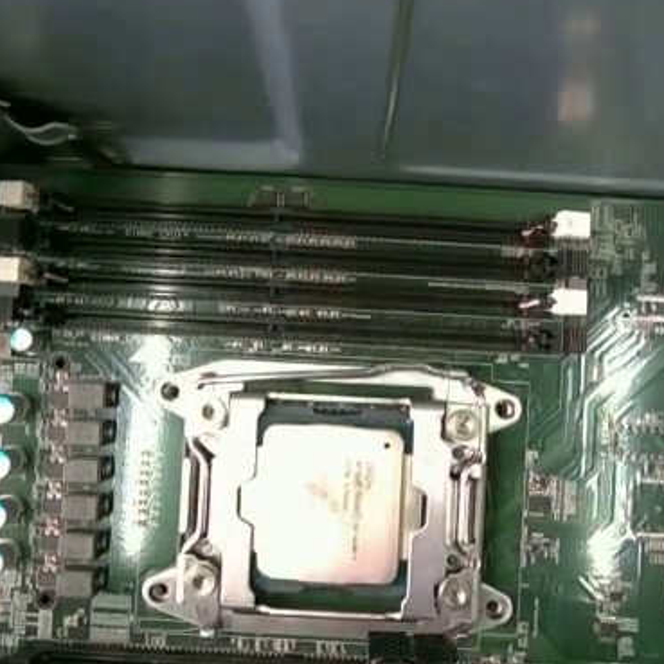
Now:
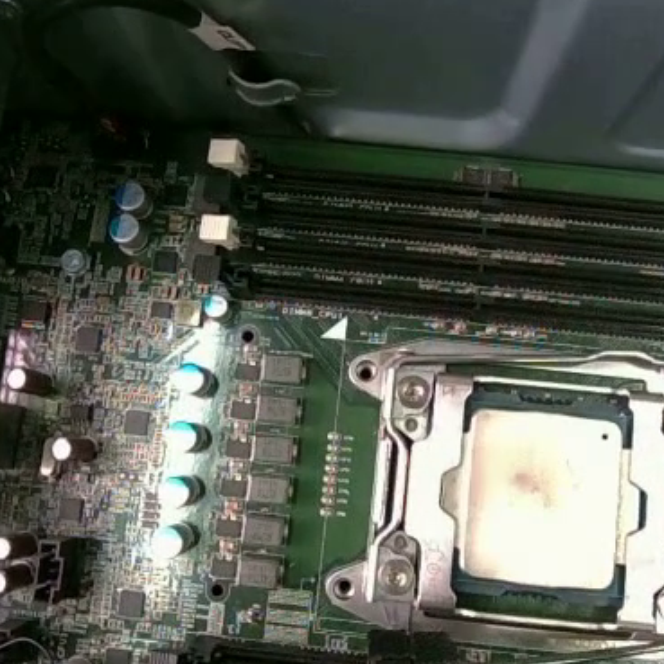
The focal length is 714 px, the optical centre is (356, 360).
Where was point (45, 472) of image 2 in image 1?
out of view
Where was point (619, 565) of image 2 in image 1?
[403, 561]
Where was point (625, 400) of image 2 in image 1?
[407, 409]
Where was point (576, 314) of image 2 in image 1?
[367, 328]
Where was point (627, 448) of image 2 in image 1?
[408, 454]
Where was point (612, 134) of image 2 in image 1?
[387, 157]
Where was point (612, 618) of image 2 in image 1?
[398, 608]
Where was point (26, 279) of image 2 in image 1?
out of view
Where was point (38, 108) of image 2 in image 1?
out of view
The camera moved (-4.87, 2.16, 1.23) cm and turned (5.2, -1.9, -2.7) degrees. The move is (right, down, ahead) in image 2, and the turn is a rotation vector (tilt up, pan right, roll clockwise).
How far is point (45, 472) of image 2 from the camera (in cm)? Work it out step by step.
In image 1: out of view, so can't triangulate
Depth by eye ≈ 18.3 cm
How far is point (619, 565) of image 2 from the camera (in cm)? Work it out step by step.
In image 1: (403, 561)
Lens distortion: small
With the camera's turn undone = (403, 561) rotated by (-5.2, 1.9, 2.7) degrees = (417, 636)
Disparity in x = 417 - 619 = -202 px
Pixels from centre = 417 - 356 = 61 px
Depth = (focal length · move right - pixels from centre · move ahead) / disparity = (714 · (-4.87) - 61 · 1.23) / (-202) = (-3477.18 - 75.03) / (-202) = -3552.21 / (-202) = 17.6 cm
